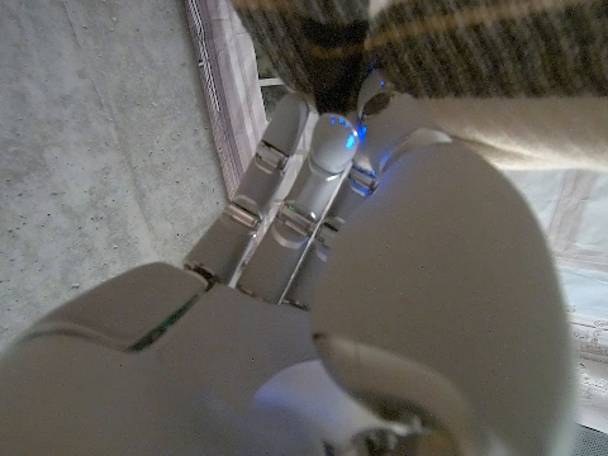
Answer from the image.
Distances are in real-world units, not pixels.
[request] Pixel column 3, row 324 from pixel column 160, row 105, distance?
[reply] 404 millimeters.
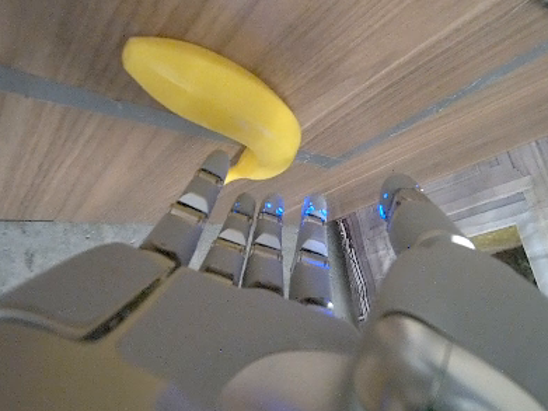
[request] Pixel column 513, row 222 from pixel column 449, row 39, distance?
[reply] 372 millimeters.
